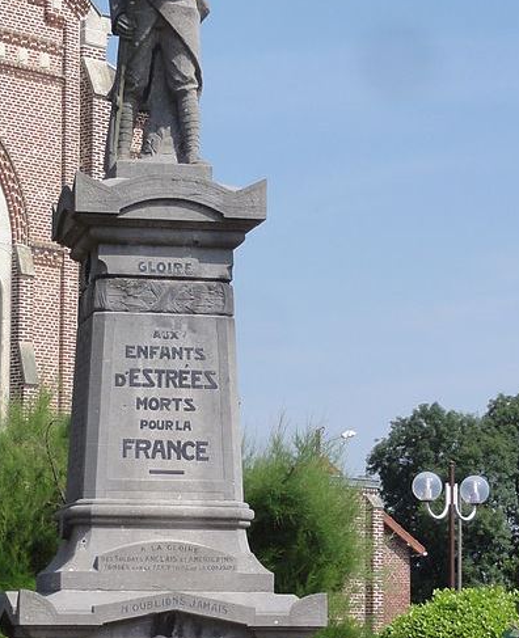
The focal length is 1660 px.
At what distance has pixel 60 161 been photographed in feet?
105

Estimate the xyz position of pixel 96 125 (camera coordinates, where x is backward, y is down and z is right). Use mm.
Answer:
(-32431, -3756, -3167)

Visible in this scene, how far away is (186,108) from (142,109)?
360 millimetres

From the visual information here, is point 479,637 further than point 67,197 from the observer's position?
Yes

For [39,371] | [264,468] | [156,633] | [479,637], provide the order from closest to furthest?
[156,633], [479,637], [264,468], [39,371]

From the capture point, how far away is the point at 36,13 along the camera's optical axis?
3225cm

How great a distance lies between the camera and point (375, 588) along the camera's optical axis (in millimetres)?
23995

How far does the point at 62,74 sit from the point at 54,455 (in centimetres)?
1447

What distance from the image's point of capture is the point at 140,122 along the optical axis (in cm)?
1275

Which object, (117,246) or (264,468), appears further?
(264,468)

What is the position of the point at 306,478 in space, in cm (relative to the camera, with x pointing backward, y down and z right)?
(-2051, 198, 58)

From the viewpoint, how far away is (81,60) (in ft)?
107

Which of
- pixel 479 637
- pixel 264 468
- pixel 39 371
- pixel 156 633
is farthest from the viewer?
pixel 39 371

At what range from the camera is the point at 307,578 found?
67.3 ft

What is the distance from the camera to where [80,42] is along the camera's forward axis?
107 ft

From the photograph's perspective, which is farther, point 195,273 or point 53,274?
point 53,274

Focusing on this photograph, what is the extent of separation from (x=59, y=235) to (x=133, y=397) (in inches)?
57.6

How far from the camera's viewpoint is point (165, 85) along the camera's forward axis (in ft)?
40.3

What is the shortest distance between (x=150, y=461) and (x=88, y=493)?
18.4 inches

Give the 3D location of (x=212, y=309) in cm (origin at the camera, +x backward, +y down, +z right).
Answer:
(-1147, -6, -32)

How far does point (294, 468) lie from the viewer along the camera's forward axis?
67.8 ft

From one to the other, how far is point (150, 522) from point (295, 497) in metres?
9.66

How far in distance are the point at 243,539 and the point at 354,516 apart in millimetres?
10245
